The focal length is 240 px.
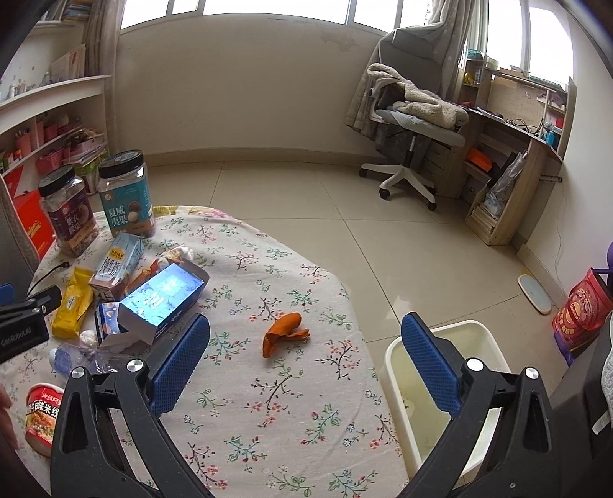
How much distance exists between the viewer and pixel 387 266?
2.708 ft

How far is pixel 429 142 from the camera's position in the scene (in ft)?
4.730

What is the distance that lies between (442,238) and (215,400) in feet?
3.826

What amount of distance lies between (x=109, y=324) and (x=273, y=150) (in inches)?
59.30

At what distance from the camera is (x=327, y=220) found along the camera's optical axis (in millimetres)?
1012

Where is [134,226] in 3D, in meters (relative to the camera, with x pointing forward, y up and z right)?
(0.348, 0.045, -0.316)

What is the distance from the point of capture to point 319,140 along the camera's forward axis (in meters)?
1.516

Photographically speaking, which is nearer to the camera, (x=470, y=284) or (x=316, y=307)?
(x=316, y=307)

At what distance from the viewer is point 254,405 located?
20.4 centimetres

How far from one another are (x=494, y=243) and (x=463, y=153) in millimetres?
700

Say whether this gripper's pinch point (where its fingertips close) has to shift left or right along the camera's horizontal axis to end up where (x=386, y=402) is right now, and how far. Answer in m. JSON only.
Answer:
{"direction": "right", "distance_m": 0.091}

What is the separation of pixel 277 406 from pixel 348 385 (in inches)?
3.21

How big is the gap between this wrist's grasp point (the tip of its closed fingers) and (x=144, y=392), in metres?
0.094

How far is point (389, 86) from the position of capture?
1069mm

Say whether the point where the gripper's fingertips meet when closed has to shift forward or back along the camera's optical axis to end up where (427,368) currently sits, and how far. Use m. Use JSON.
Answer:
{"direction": "back", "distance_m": 0.050}

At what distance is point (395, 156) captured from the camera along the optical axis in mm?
1525

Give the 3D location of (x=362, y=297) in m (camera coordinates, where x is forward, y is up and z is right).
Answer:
(0.700, -0.143, 0.169)

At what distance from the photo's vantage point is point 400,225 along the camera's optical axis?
1073mm

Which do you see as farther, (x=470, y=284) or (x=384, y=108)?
(x=384, y=108)

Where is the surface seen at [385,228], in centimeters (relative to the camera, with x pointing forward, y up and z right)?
(102.8, 9.9, 35.9)

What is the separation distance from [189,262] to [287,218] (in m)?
0.713

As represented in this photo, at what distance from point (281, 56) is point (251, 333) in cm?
153.8

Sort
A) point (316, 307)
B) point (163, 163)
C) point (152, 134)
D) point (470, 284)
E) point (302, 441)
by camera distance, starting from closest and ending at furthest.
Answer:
point (302, 441) → point (316, 307) → point (470, 284) → point (152, 134) → point (163, 163)

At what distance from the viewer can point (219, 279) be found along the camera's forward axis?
1.100 feet

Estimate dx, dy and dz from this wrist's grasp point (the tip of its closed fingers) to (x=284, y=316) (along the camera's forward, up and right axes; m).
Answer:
(0.152, -0.043, -0.028)

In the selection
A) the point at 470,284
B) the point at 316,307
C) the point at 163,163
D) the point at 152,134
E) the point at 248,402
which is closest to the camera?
the point at 248,402
